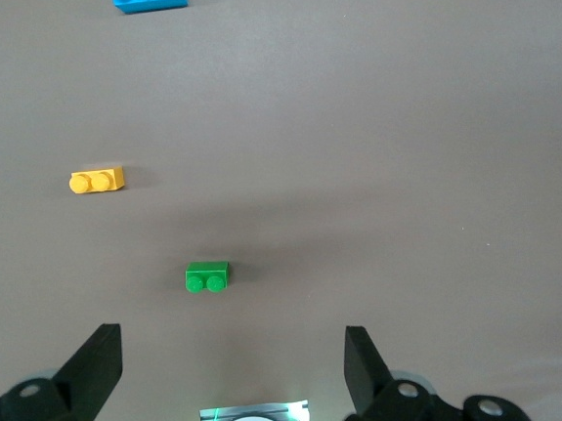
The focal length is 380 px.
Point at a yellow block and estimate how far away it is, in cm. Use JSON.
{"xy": [107, 179], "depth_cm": 53.8}
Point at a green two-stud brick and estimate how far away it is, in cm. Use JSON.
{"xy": [209, 274], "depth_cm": 57.6}
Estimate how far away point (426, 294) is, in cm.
63.5
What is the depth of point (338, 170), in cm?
59.2
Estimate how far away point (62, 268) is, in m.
0.616
